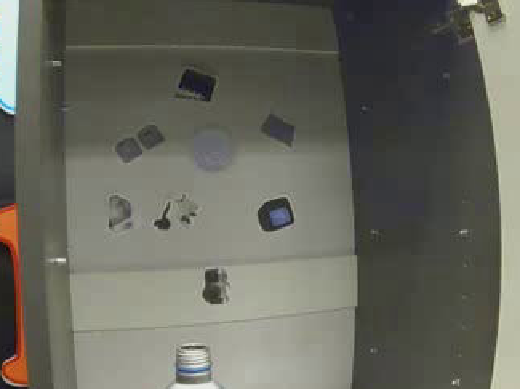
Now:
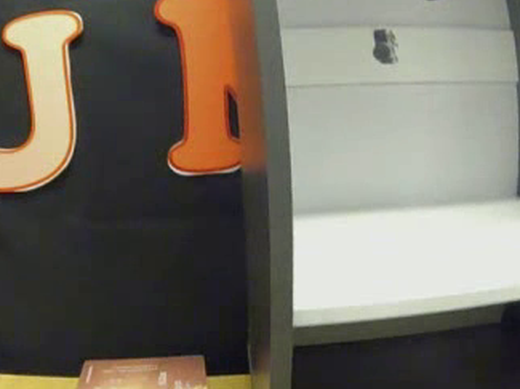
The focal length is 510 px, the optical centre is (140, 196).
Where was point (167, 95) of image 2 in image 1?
[0, 311]
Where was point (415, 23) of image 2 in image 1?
[250, 258]
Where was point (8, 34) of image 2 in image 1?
out of view
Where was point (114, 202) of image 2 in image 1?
out of view
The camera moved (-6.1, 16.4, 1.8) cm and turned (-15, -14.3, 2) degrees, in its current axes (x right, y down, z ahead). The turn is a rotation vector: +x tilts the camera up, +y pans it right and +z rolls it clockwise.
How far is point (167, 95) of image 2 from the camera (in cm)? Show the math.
In image 1: (0, 311)
Lens distortion: too large to triangulate
Depth ≈ 73.4 cm
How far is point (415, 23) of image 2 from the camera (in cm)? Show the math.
In image 1: (250, 258)
Lens distortion: too large to triangulate
Depth ≈ 53.3 cm
